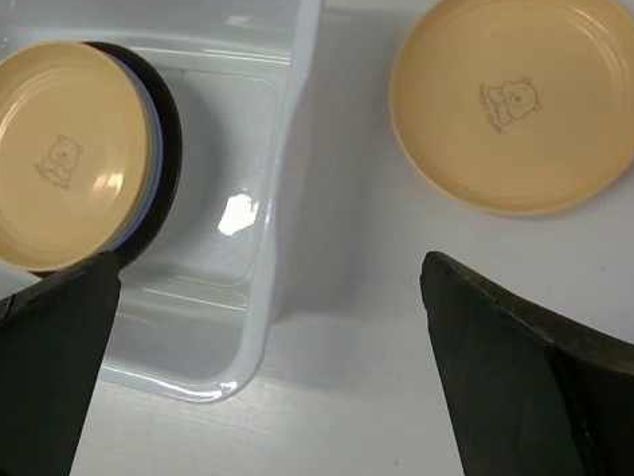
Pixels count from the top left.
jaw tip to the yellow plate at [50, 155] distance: 385 mm
